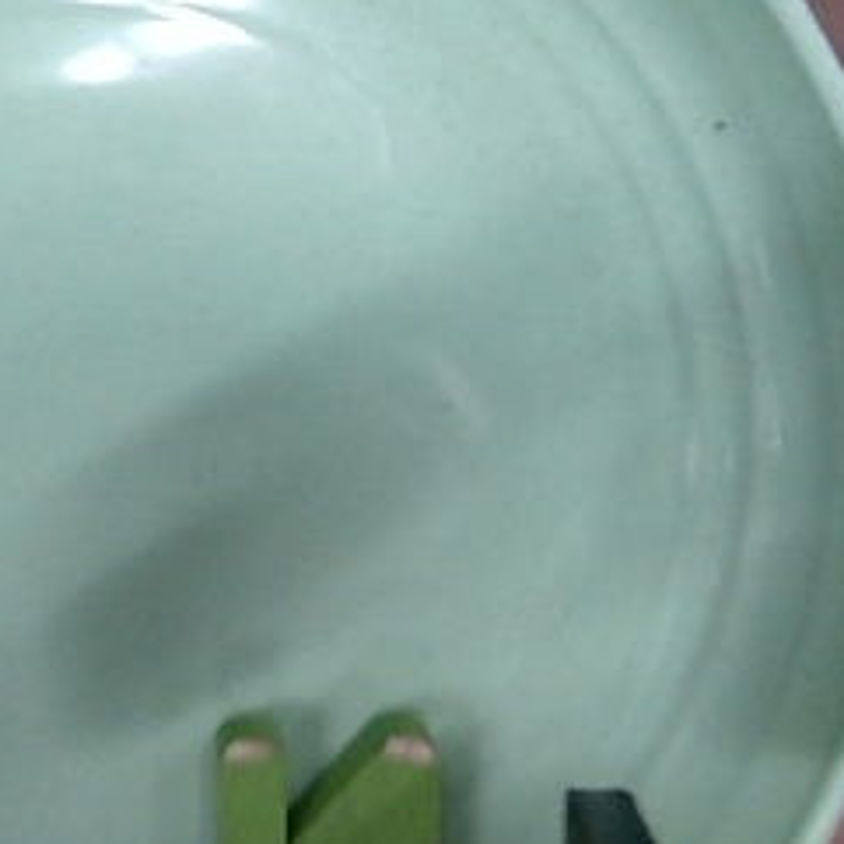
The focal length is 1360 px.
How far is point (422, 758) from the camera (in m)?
0.178
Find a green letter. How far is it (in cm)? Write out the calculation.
Pixel: (365, 814)
Opposite edges: (221, 834), (438, 829)
Span in pixels = √((438 - 221)² + (834 - 829)²) = 217 px
Physical span ≈ 2.9 cm
Distance from the camera = focal length · physical span / span in pixels = 1360 · 2.9 / 217 = 18.2 cm
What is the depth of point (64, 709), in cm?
18.2
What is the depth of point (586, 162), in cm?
16.9
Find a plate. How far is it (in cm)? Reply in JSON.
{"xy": [33, 183], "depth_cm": 16.8}
